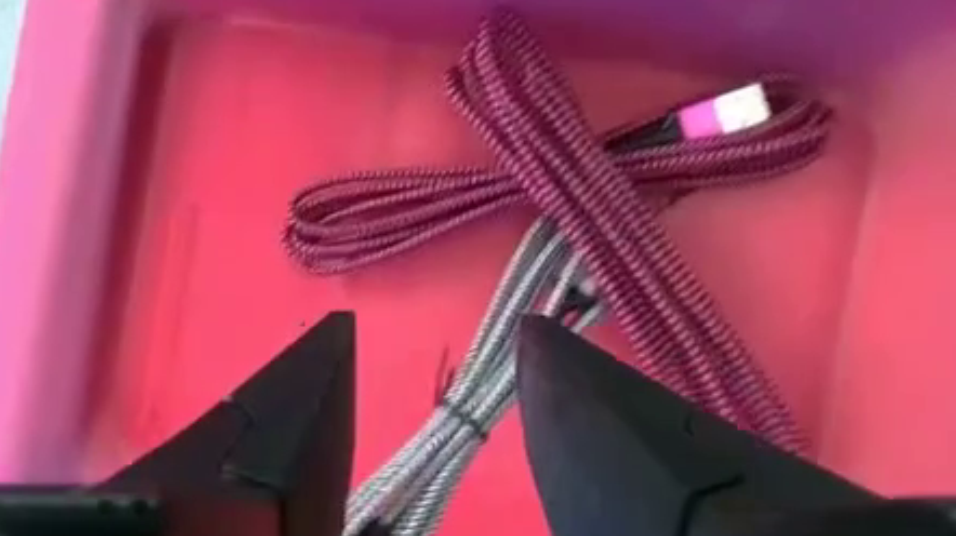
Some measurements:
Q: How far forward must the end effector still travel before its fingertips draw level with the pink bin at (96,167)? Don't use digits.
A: Five inches.
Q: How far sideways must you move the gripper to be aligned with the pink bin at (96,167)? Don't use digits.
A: Four inches to the left.
